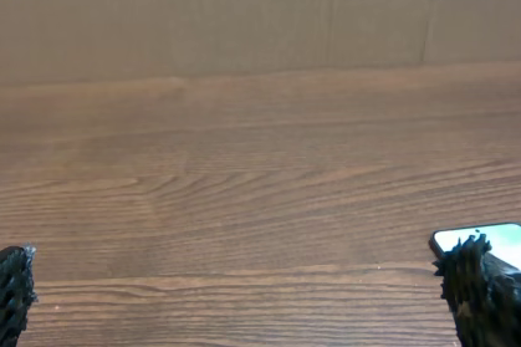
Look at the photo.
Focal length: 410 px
Question: Which side of the fingers is the phone on, and how far over? Answer in millimeters.
Answer: My estimate is 216 mm to the right.

Question: Robot, how far forward along the approach axis is the phone from your fingertips? Answer in millimeters.
Answer: 165 mm ahead.

